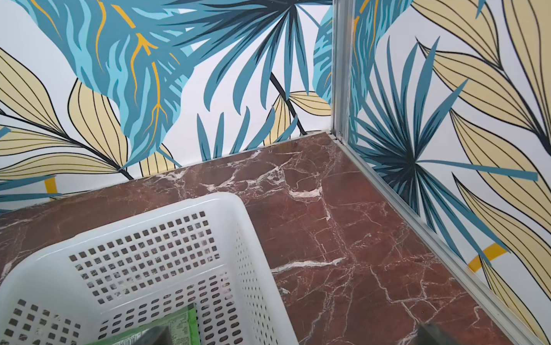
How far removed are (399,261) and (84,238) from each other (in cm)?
42.1

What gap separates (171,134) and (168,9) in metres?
0.23

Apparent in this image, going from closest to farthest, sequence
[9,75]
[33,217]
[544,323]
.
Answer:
[544,323]
[9,75]
[33,217]

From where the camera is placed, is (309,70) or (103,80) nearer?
(103,80)

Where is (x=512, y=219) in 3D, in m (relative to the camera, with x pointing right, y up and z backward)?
(0.303, -0.056, -0.310)

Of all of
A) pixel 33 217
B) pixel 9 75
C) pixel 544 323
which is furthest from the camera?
pixel 33 217

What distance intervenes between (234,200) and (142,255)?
0.14 m

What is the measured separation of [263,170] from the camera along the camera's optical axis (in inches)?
22.70

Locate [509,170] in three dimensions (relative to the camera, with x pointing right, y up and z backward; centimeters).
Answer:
(28.9, 0.2, -30.3)

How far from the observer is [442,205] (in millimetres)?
425

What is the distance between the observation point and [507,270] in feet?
1.09

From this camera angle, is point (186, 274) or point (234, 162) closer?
point (186, 274)

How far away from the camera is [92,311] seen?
34.8cm

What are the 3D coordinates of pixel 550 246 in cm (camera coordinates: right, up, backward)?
(31.7, -7.9, -27.5)

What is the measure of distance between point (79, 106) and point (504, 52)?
0.69 m

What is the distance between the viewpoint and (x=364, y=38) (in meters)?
0.54

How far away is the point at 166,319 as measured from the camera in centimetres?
33.3

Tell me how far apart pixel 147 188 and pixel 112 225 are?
242mm

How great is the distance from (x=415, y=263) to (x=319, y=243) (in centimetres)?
14.4

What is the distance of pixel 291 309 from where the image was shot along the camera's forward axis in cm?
33.4

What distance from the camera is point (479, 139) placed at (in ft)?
1.09

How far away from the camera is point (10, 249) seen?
1.579 feet

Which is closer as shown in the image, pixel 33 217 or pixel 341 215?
pixel 341 215
